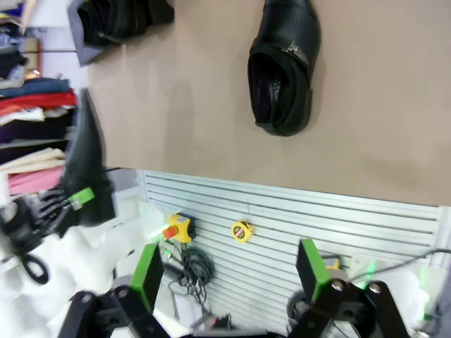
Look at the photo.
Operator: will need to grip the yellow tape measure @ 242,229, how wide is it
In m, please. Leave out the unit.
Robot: 0.06
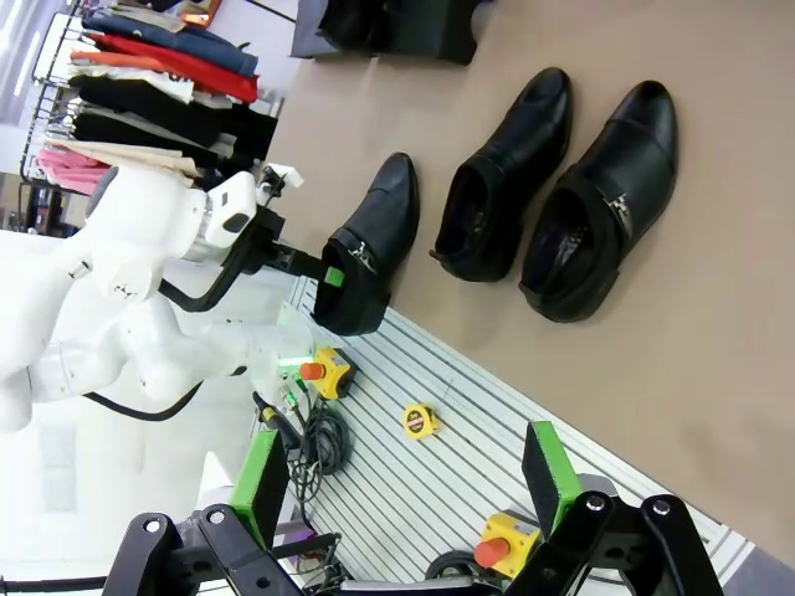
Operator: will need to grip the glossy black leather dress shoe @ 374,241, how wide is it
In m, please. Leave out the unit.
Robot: 0.10
